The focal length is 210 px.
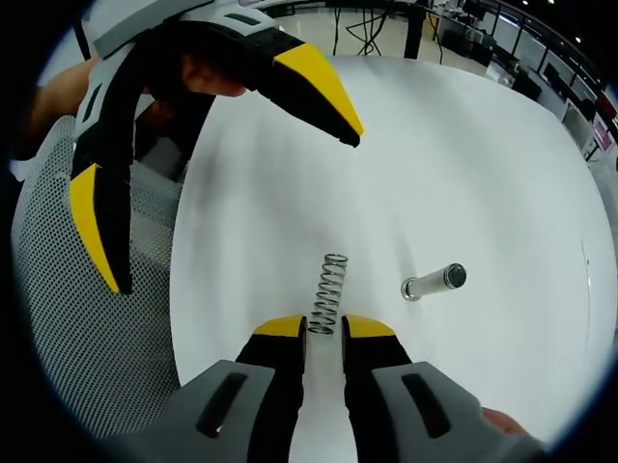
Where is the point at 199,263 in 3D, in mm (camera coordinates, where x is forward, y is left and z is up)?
(142, 93, -29)

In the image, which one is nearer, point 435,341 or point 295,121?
point 435,341

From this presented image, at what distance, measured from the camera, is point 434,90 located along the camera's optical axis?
0.224 metres

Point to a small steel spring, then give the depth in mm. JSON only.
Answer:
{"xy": [327, 292], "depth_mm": 125}

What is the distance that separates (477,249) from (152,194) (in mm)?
302

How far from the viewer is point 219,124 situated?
21.3cm

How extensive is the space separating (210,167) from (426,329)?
23.6 cm

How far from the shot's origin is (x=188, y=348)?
11.5cm

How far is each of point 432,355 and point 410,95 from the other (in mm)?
297

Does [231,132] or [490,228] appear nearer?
[490,228]

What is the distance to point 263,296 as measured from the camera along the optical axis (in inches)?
5.10

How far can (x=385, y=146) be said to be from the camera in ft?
0.575

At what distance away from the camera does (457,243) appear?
0.436ft

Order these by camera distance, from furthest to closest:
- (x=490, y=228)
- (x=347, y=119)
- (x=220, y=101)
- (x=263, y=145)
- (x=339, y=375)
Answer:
(x=220, y=101), (x=263, y=145), (x=490, y=228), (x=339, y=375), (x=347, y=119)

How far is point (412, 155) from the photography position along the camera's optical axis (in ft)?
0.554

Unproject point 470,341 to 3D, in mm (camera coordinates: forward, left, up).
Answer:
(101, -115, -85)

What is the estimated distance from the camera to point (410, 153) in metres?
0.170

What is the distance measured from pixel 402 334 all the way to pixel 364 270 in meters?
0.052
